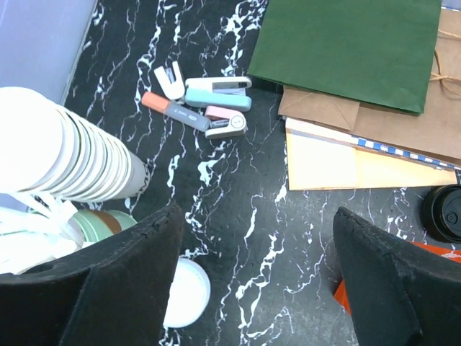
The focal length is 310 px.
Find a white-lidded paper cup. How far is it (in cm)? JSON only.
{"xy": [11, 124], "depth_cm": 25.3}
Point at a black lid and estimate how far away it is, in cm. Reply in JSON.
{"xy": [454, 216], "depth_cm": 45.1}
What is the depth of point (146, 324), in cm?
10.7
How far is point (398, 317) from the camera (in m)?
0.082
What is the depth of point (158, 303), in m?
0.119
